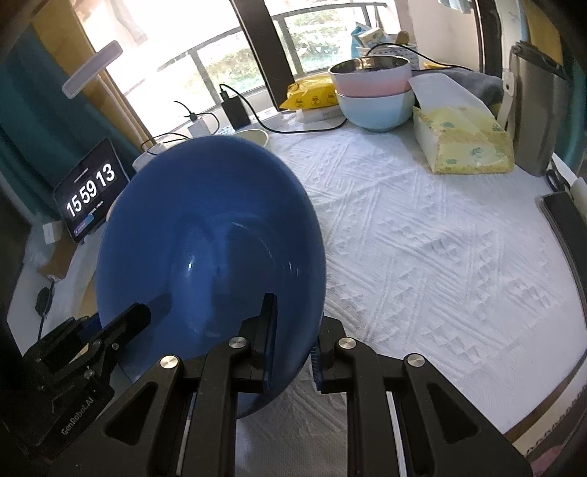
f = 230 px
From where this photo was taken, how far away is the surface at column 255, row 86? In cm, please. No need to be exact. 161 cm
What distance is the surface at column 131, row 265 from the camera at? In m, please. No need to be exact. 0.15 m
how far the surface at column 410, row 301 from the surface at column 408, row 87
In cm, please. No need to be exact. 26 cm
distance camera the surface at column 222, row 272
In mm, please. 171 mm
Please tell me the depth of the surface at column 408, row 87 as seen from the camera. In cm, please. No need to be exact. 21 cm
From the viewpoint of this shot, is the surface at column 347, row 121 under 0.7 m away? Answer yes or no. yes
